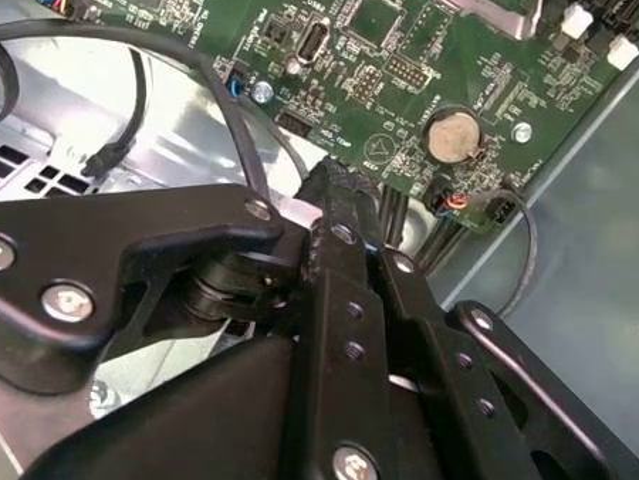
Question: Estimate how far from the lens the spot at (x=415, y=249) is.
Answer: 10.4 in

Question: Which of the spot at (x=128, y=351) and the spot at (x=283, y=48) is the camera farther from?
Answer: the spot at (x=283, y=48)

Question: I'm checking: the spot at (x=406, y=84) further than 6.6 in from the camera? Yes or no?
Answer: yes

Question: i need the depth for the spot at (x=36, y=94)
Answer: 8.7 in

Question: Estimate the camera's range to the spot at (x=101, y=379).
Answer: 6.7 in

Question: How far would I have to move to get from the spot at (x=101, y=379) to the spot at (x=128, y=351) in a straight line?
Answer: 3.4 in

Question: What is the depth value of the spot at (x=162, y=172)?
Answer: 9.4 in

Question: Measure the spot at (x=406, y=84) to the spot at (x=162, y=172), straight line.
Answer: 4.2 in

